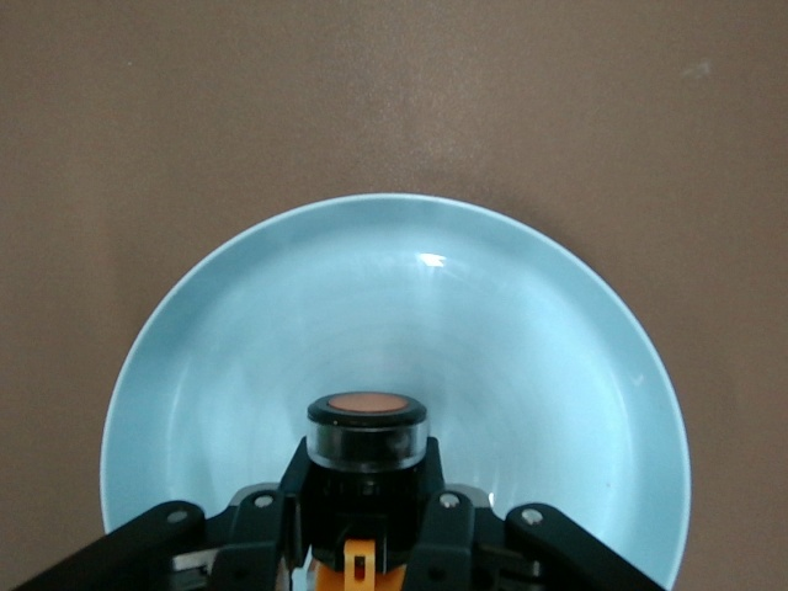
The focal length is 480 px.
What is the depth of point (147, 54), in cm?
16.4
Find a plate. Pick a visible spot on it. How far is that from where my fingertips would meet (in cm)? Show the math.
Where the fingertips would meet: at (368, 481), depth: about 16.4 cm
Plate: at (434, 301), depth: about 16.0 cm
Ahead = object depth - fingertip depth = 16.0 - 16.4 = -0.4 cm
Right of the fingertips: about 2.2 cm
Down from the fingertips: about -6.2 cm
Straight-line distance = sqrt(ahead^2 + right^2 + down^2) = sqrt((-0.4)^2 + 2.2^2 + (-6.2)^2) = 6.6 cm
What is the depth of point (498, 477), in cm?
16.1
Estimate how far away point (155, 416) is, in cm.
16.1
